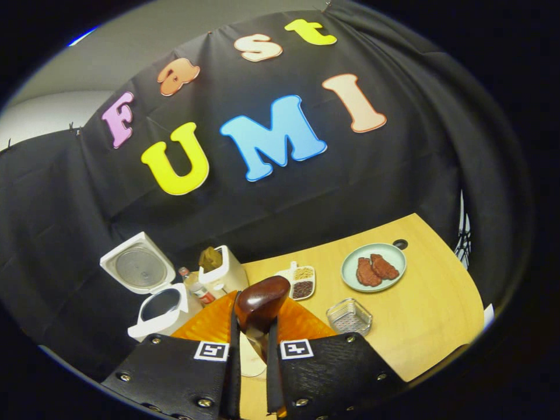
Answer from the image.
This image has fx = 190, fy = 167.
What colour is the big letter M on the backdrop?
The letter M is blue.

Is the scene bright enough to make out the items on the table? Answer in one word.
Yes

Could you estimate how far the spot near (261, 301) is from the camera? I need it in mm. Roughly is fine. Return JSON.
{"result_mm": 79}

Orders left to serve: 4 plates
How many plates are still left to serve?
4 plates

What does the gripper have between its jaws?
a glossy dark brown rounded object

